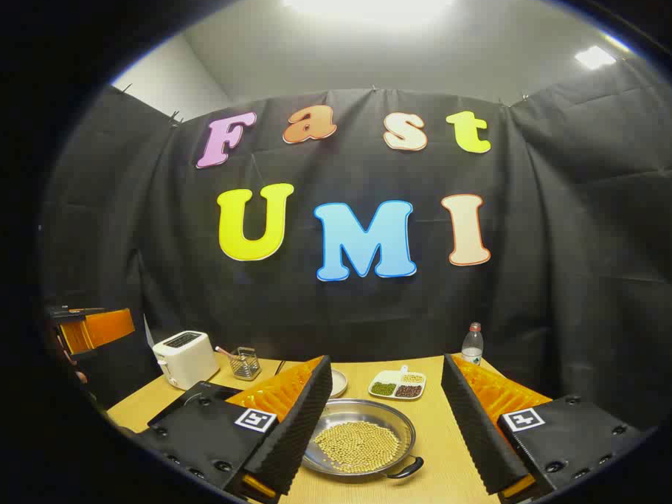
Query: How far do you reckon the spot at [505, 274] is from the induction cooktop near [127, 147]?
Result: No induction cooktop in view, so I can't say.
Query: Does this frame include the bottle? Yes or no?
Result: yes
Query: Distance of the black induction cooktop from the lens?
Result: I can't find the black induction cooktop in this picture.
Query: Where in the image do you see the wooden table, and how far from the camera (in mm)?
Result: [431, 402], 472 mm
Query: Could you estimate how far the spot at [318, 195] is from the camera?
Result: About 854 mm from the camera.
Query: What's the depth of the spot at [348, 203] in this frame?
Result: About 842 mm.
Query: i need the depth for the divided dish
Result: It's 574 mm away.
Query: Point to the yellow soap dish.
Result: The camera can't see the yellow soap dish from here.
